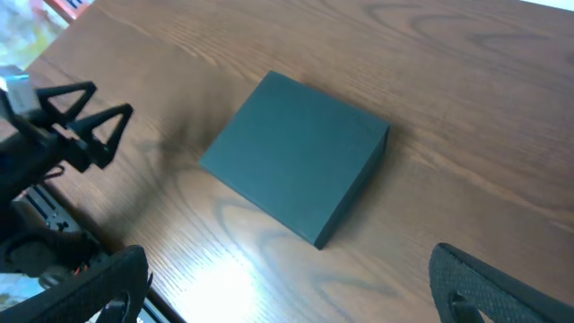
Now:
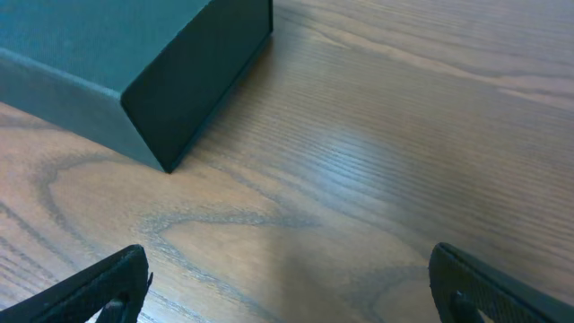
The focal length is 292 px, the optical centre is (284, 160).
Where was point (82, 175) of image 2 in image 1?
[278, 243]
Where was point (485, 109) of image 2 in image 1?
[532, 236]
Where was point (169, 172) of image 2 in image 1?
[320, 249]
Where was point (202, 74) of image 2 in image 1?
[343, 206]
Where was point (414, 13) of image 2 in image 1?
[499, 137]
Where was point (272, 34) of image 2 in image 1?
[384, 152]
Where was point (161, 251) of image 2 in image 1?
[318, 293]
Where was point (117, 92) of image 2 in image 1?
[313, 238]
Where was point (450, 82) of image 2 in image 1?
[511, 209]
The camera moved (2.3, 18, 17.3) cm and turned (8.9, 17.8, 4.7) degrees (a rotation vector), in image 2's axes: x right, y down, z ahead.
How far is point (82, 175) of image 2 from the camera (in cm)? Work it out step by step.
In image 1: (278, 243)
Lens distortion: small
Corrected for the turn = (278, 243) rotated by (-8.9, -17.8, -4.7) degrees = (190, 306)
Parallax in y = 306 - 175 = 131 px
Pixels from centre = 306 - 160 = 146 px
Depth = (focal length * move down - pixels from centre * move ahead) / parallax = (292 * 18 - 146 * 17.3) / 131 = (5256 - 2525.8) / 131 = 2730.2 / 131 = 20.8 cm
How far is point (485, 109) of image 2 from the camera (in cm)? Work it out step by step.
In image 1: (532, 236)
Lens distortion: small
Corrected for the turn = (532, 236) rotated by (-8.9, -17.8, -4.7) degrees = (418, 253)
Parallax in y = 253 - 109 = 144 px
Pixels from centre = 253 - 160 = 93 px
Depth = (focal length * move down - pixels from centre * move ahead) / parallax = (292 * 18 - 93 * 17.3) / 144 = (5256 - 1608.9) / 144 = 3647.1 / 144 = 25.3 cm
